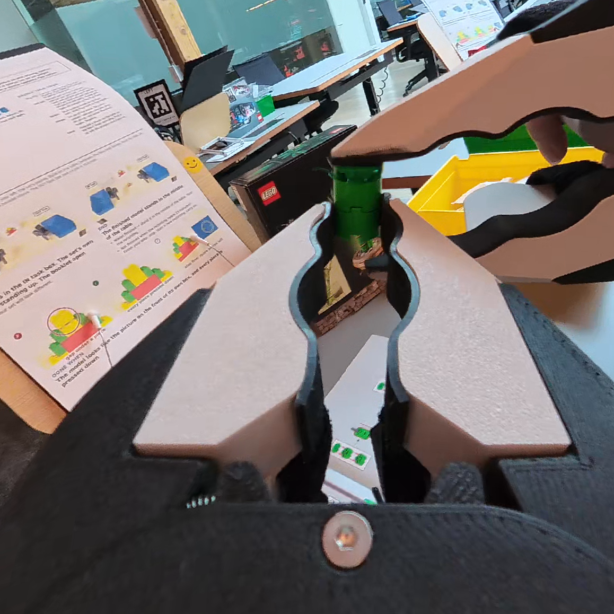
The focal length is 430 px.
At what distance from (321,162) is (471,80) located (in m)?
0.49

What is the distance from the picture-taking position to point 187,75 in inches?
66.43

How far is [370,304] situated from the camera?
689mm

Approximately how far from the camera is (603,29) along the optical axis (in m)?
0.09

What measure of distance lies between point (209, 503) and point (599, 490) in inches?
2.11

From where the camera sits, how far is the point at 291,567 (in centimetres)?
5.4

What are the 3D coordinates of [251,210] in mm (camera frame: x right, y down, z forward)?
(-73, -135, 574)

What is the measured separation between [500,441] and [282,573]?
0.04 m

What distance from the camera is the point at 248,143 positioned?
2.07m

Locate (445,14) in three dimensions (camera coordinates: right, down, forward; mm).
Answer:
(451, -967, 1223)

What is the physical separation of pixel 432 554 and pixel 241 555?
2.2 cm

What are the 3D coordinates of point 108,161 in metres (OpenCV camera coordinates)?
(-0.242, -0.186, 0.541)

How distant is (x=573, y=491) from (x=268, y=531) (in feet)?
0.13

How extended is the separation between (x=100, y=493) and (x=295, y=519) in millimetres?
28

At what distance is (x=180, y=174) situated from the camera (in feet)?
1.93

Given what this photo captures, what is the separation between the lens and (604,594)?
0.156ft

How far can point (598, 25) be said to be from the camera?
0.09 m

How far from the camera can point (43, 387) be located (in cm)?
49.4
